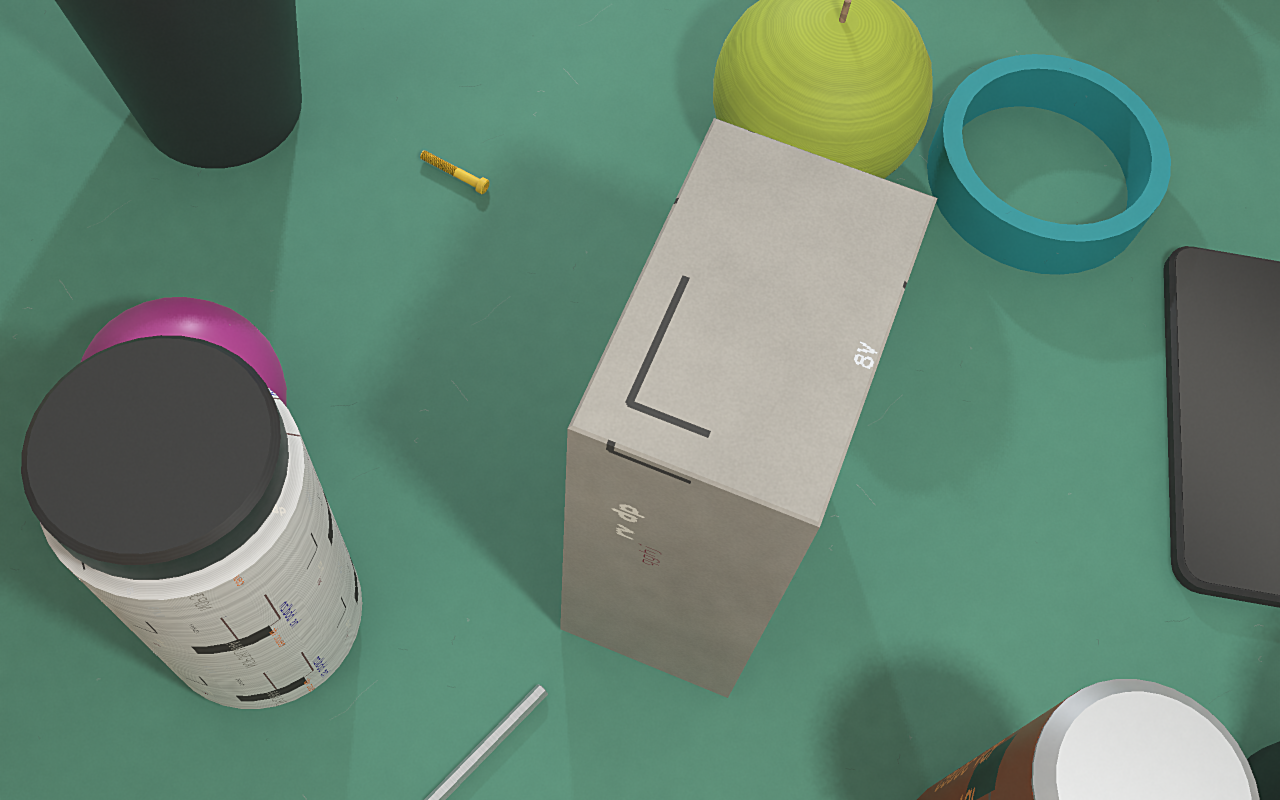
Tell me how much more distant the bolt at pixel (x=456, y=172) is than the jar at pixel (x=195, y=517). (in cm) ~21.3 centimetres
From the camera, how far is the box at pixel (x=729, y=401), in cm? ~29.8 centimetres
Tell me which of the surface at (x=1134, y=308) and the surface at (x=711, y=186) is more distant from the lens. the surface at (x=1134, y=308)
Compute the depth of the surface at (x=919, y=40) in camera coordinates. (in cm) ~47.9 centimetres
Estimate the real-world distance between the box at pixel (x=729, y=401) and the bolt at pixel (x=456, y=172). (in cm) ~25.0 centimetres
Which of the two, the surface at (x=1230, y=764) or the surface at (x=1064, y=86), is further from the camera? the surface at (x=1064, y=86)
